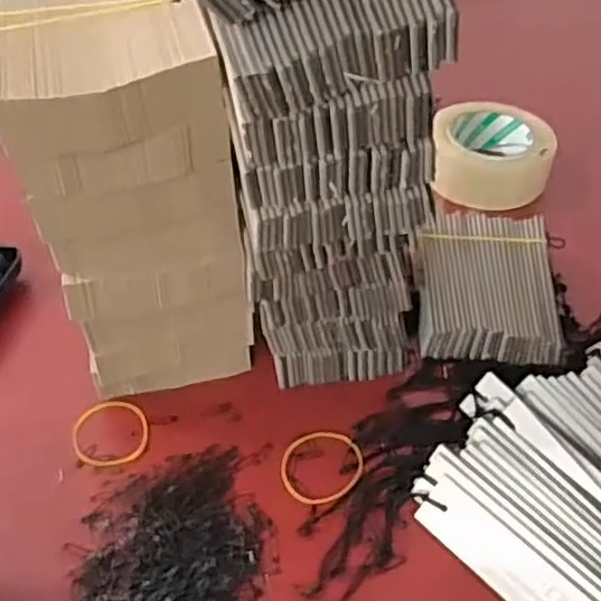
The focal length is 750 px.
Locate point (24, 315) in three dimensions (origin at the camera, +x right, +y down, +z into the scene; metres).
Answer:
(-0.214, 0.011, 0.577)

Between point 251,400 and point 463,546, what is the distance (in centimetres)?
17.0

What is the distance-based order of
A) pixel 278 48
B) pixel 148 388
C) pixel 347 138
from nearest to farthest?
pixel 278 48 → pixel 347 138 → pixel 148 388

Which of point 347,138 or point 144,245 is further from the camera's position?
point 144,245

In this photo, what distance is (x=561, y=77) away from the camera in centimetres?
75.2

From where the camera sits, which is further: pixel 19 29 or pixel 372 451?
pixel 372 451

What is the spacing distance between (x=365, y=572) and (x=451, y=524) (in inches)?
2.28

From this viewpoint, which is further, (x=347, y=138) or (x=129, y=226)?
(x=129, y=226)

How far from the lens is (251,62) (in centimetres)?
28.8

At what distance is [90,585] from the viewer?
428 mm

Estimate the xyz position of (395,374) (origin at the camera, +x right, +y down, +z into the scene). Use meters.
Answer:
(0.067, 0.052, 0.533)

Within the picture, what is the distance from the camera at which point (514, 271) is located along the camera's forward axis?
22.18 inches

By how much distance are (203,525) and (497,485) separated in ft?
0.578

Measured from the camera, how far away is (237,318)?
0.494 meters

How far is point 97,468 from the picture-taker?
1.584 ft

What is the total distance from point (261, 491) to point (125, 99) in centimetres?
25.6

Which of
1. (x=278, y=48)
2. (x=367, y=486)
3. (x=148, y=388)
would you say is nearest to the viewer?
(x=278, y=48)

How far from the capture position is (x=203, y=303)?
0.462m

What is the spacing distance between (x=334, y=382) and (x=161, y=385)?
120 millimetres

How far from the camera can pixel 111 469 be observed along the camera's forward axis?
1.583 ft

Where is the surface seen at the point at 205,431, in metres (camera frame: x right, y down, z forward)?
(-0.064, 0.087, 0.505)

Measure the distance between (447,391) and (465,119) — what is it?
0.299m

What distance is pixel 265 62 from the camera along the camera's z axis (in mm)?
288
